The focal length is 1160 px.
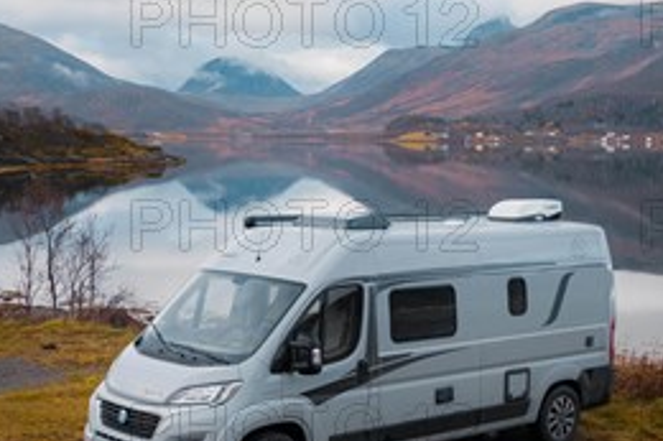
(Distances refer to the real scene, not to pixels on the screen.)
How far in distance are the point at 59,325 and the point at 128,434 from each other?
45.8ft

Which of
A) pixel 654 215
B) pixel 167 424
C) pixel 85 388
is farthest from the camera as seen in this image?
pixel 654 215

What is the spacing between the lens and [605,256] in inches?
578

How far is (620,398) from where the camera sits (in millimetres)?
17515

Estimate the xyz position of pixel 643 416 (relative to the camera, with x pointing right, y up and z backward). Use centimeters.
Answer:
(440, -276, -1598)

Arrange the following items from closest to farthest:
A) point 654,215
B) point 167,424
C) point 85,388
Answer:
1. point 167,424
2. point 85,388
3. point 654,215

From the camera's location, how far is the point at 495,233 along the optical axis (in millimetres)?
13628

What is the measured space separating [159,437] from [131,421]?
505 mm

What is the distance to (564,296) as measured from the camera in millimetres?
14079

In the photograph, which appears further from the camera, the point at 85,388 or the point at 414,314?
the point at 85,388

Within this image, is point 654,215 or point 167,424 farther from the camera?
point 654,215

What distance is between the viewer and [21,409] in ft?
53.1

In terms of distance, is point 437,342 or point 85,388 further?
point 85,388

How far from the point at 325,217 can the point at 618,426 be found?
214 inches

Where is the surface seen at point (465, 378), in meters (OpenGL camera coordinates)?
(1.52, -1.79, -12.94)

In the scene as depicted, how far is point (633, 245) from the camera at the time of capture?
57.9m

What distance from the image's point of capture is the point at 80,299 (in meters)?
33.3

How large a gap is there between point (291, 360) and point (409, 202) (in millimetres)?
67586

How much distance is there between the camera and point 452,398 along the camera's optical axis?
12821 mm

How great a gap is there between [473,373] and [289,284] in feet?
8.28

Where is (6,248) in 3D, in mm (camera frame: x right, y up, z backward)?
(-15795, -1413, -57025)

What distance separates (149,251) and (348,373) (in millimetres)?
43921

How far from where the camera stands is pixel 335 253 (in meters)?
12.1
